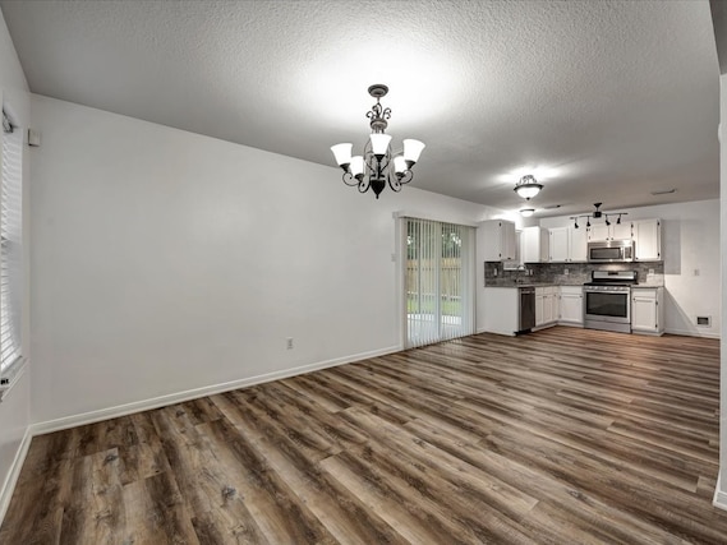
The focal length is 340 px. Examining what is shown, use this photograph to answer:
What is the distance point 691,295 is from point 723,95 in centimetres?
640

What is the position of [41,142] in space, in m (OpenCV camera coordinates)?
(-2.45, -0.99, 2.62)

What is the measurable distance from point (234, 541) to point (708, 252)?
845 centimetres

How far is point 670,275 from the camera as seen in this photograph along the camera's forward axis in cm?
650

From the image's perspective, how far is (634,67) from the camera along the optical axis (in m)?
2.14

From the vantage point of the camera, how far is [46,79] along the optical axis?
94.8 inches

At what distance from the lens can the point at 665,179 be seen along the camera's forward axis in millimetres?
4727

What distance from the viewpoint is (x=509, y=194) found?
5.83m

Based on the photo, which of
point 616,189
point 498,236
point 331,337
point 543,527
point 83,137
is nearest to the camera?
point 543,527

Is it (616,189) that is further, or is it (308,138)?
(616,189)

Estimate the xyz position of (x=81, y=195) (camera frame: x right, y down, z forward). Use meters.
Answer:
(-2.27, -0.62, 2.75)

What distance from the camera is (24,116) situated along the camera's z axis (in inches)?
95.1

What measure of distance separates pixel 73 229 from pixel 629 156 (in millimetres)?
5553

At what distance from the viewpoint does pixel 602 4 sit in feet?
5.42

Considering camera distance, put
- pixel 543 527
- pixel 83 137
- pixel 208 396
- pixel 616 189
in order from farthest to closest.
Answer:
pixel 616 189
pixel 208 396
pixel 83 137
pixel 543 527

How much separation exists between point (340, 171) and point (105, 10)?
9.39 ft

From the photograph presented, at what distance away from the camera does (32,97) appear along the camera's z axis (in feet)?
8.50

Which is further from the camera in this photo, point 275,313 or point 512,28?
point 275,313

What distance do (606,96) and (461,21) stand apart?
1.50 meters

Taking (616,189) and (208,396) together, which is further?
(616,189)

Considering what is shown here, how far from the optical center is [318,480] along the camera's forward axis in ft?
6.52

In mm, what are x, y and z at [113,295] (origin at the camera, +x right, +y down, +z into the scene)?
(-2104, 196, 2875)

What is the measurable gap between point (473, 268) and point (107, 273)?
219 inches
